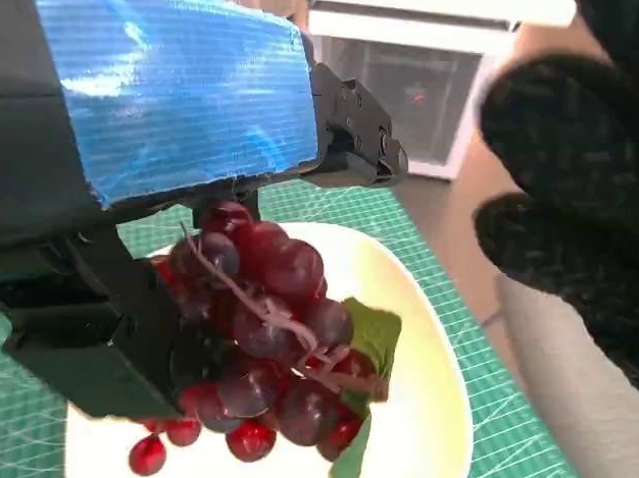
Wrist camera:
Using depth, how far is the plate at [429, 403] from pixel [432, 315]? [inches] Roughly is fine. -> 2 inches
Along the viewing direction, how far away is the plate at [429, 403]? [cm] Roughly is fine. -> 26 centimeters
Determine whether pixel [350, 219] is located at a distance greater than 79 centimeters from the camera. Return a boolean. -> false
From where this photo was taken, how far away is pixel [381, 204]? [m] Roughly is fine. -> 0.44 meters
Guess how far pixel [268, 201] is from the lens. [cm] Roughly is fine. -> 44 centimeters
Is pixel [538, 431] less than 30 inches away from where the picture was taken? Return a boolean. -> true
